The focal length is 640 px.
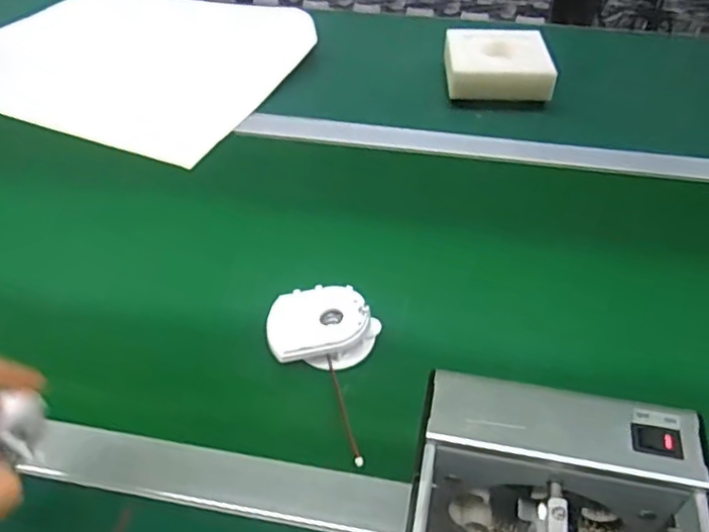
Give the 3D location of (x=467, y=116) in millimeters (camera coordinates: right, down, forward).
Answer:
(144, -190, 813)

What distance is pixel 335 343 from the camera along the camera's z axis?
485 millimetres

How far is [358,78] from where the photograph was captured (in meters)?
0.871

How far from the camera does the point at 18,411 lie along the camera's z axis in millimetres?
374

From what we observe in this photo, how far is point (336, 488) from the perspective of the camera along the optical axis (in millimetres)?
449

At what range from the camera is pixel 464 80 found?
2.540 ft

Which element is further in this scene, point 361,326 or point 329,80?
point 329,80

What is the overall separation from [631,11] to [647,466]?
2088 millimetres

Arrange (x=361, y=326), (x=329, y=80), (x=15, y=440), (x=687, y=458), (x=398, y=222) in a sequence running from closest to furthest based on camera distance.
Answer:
1. (x=687, y=458)
2. (x=15, y=440)
3. (x=361, y=326)
4. (x=398, y=222)
5. (x=329, y=80)

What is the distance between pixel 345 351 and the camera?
49.6cm

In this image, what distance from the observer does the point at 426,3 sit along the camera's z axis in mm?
2079

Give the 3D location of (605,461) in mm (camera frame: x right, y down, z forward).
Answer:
(108, 84, 275)

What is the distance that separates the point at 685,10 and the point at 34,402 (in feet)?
7.154

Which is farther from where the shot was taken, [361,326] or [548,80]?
[548,80]

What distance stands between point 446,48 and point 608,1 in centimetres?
145.4

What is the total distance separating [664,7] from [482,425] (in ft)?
6.917

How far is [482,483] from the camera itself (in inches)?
12.02

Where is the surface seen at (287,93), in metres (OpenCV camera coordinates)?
(-0.089, -0.230, 0.851)

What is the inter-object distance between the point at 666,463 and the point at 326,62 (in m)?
0.737

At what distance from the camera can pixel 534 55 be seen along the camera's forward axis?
2.666 ft

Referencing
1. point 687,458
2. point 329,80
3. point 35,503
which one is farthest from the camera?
point 329,80

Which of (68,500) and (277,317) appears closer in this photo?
(68,500)
